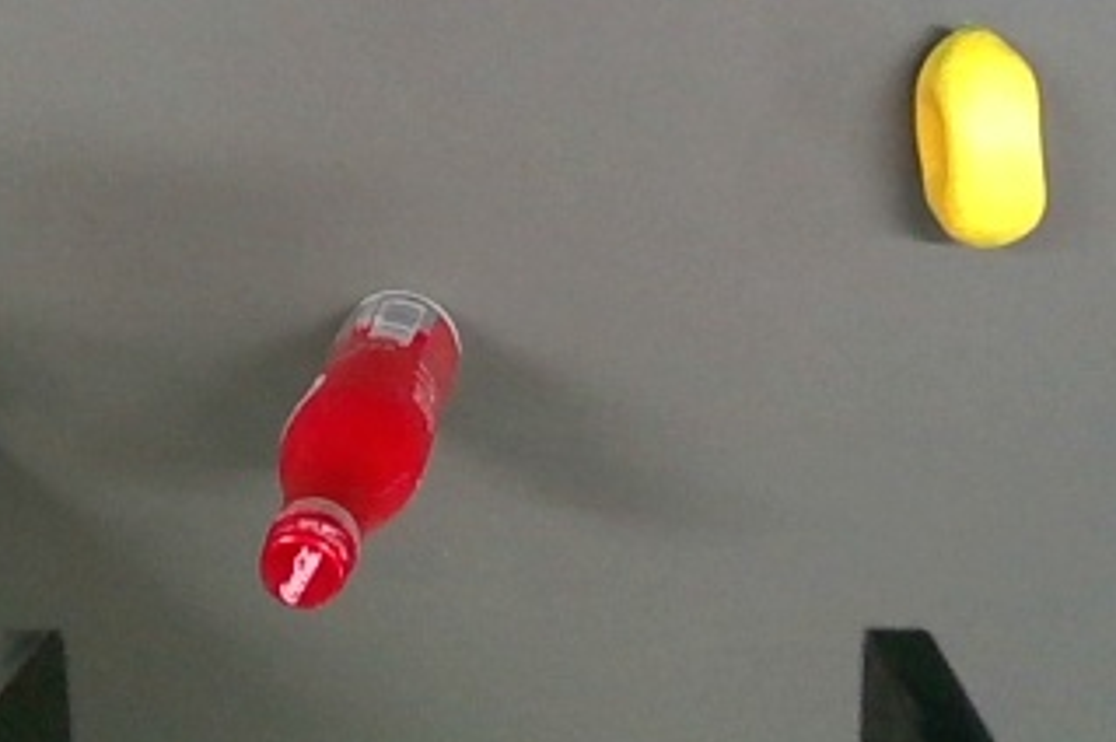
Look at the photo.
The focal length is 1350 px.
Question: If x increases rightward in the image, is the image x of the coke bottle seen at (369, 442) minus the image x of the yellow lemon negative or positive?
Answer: negative

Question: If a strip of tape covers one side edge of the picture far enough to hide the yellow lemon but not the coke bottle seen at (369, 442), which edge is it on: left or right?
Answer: right

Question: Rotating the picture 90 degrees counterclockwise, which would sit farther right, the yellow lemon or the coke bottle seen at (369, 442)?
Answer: the coke bottle

